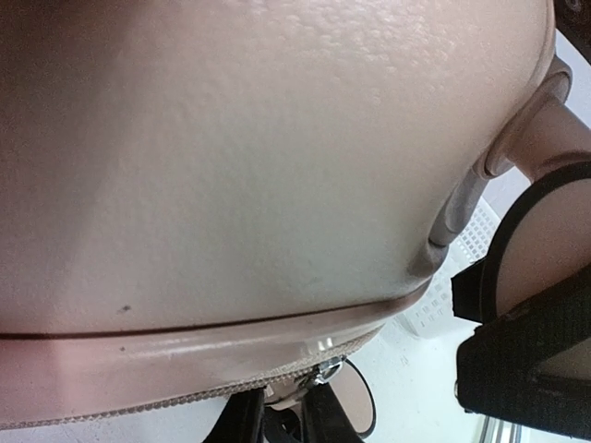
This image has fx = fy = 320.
Looking at the spot at (422, 322) and the spot at (385, 387), the one further back is the spot at (422, 322).
Checking the spot at (418, 401) against the spot at (440, 324), the farther from the camera turns out to be the spot at (440, 324).
Between the spot at (446, 377) and the spot at (445, 410), the distance is 4 cm.
From the look of it, the spot at (445, 410) is 25 cm from the camera.
The spot at (446, 377) appears at a camera distance of 28 cm.
The range from the camera to the spot at (200, 431) is 14 cm.
